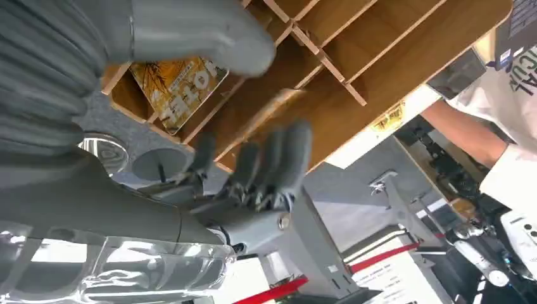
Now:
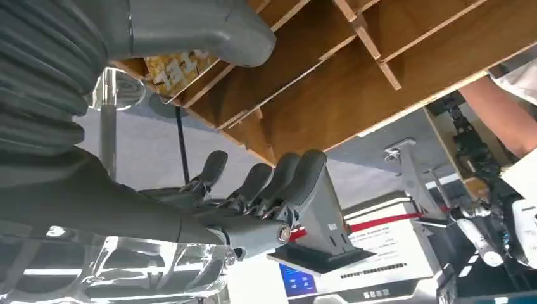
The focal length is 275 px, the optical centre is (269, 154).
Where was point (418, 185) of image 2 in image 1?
[409, 216]
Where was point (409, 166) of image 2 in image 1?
[396, 198]
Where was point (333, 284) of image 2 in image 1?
out of view
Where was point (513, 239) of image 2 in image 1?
[511, 253]
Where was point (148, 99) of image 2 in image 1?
[131, 164]
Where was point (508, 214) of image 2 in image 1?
[499, 229]
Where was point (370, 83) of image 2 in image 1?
[340, 105]
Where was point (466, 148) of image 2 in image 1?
[444, 171]
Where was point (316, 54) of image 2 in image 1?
[293, 84]
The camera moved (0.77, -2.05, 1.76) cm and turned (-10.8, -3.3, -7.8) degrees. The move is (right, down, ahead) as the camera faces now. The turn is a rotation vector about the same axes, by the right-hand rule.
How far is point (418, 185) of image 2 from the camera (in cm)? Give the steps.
In image 1: (409, 216)
Lens distortion: small
With the camera's turn undone = (409, 216) rotated by (10.8, 3.3, 7.8) degrees = (418, 184)
Shift in y = 184 − 185 = -1 px, too small to triangulate
Depth by eye ≈ 315.1 cm
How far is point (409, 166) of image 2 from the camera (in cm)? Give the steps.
In image 1: (396, 198)
Lens distortion: small
With the camera's turn undone = (396, 198) rotated by (10.8, 3.3, 7.8) degrees = (409, 164)
Shift in y = 164 − 166 = -2 px, too small to triangulate
Depth by eye ≈ 329.1 cm
